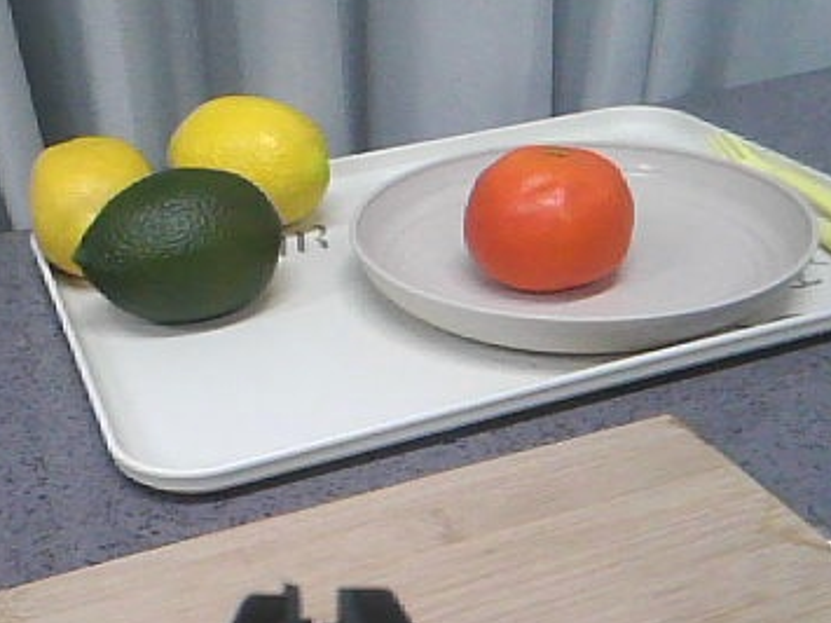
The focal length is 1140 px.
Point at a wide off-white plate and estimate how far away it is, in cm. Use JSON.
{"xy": [724, 237], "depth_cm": 53.4}
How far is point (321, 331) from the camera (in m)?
0.489
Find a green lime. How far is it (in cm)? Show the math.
Location: (183, 249)
Edges: (78, 247), (279, 247)
Size in pixels = 279 - 78 = 201 px
Physical size ≈ 8.3 cm
Depth = focal length × physical size / size in pixels = 1140 × 8.3 / 201 = 47.1 cm
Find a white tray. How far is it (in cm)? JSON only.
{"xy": [324, 373], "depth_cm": 46.0}
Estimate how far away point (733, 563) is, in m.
0.327
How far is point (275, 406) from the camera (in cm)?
43.9
